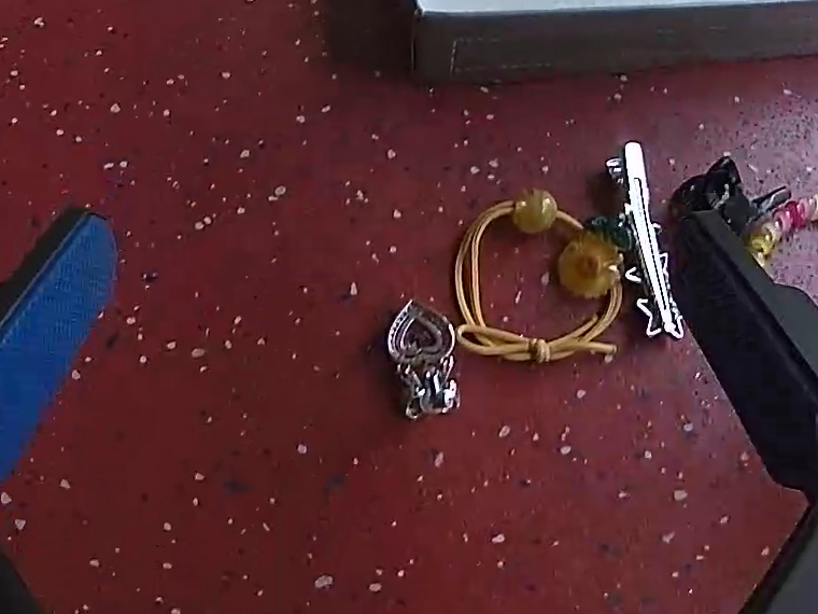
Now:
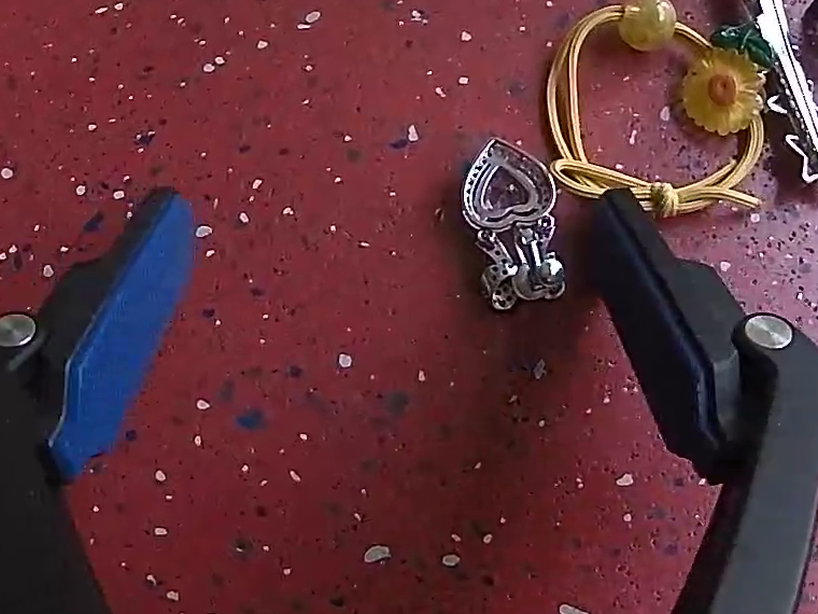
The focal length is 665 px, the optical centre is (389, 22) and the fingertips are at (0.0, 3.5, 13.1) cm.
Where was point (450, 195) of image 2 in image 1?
[378, 338]
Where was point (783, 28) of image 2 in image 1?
[646, 214]
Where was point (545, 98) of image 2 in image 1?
[453, 273]
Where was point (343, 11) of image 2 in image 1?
[304, 188]
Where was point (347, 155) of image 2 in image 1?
[304, 303]
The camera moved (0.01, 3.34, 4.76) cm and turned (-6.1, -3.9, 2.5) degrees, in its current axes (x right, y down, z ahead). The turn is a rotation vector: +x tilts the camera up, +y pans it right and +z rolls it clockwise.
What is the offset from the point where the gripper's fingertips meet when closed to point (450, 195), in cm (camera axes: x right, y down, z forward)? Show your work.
Same point in image 1: (378, 338)
Lens distortion: too large to triangulate
Estimated depth: about 13.1 cm
Right of the camera = (x - centre x) * depth / focal length = (450 - 389) * 13.1 / 665 = 1.2 cm
Down from the camera = (y - centre y) * depth / focal length = (195 - 22) * 13.1 / 665 = 3.4 cm
From the fingertips = (right, down, depth) - fingertips = (1.2, 3.4, 13.1) - (0.0, 3.5, 13.1) = (1.2, -0.1, 0.0) cm
Is that point where the fingertips would close? yes
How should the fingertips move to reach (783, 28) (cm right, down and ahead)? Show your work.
Same point in image 1: (646, 214)
Lens distortion: too large to triangulate
Estimated depth: about 13.7 cm
Right of the camera: about 9.3 cm
Down from the camera: about 0.1 cm
From the fingertips = (right, down, depth) - fingertips = (9.3, 0.1, 13.7) - (0.0, 3.5, 13.1) = (9.3, -3.4, 0.6) cm
Is that point where the fingertips would close? no
